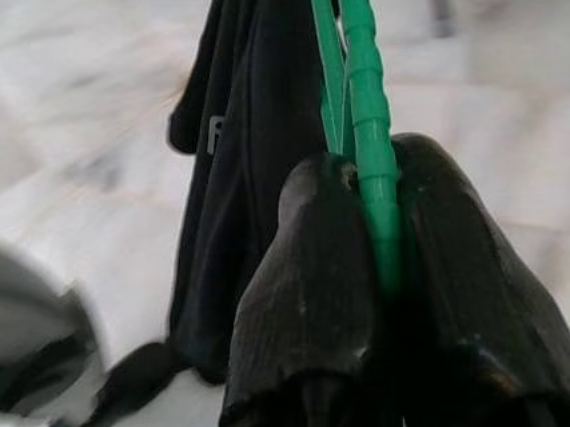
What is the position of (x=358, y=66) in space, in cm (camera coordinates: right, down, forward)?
(1.1, -2.3, 8.2)

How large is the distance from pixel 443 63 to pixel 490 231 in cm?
94.5

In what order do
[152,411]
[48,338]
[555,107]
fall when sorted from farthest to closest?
1. [555,107]
2. [152,411]
3. [48,338]

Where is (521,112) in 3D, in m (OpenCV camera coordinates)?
(0.393, -0.168, 0.876)

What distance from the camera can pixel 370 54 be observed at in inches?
3.28

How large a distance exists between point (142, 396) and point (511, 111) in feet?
2.355

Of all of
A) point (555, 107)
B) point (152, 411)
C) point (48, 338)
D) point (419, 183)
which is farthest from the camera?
point (555, 107)

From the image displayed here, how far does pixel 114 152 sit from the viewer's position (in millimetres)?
916

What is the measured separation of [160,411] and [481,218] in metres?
0.721

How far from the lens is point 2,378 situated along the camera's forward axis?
1.242 ft

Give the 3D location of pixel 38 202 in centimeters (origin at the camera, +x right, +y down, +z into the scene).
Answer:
(-40.6, -1.9, 87.8)

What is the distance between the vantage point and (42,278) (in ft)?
1.249

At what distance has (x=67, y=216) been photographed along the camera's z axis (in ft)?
2.829

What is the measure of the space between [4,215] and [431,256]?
0.938m

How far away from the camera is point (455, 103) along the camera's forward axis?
0.894 meters

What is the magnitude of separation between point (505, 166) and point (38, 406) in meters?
0.721

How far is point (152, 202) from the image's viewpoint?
868mm

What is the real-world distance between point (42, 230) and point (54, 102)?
264mm

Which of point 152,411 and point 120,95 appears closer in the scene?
point 152,411

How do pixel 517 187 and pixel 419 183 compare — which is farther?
pixel 517 187

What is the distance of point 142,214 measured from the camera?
859mm

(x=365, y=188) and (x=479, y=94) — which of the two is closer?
(x=365, y=188)

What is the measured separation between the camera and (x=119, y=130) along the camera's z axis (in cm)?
93.8
